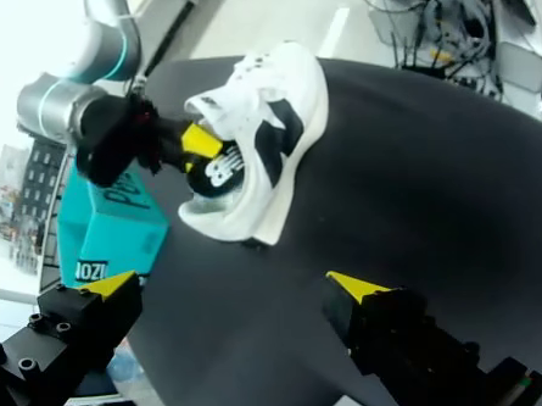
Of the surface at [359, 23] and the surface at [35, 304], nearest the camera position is the surface at [359, 23].
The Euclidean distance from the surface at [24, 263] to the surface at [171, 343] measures 3448 mm.
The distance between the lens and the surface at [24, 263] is 2116 mm.
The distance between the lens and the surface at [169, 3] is 2257 mm.
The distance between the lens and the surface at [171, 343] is 413 mm.
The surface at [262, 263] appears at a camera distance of 337 mm.
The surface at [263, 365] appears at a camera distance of 298 mm.
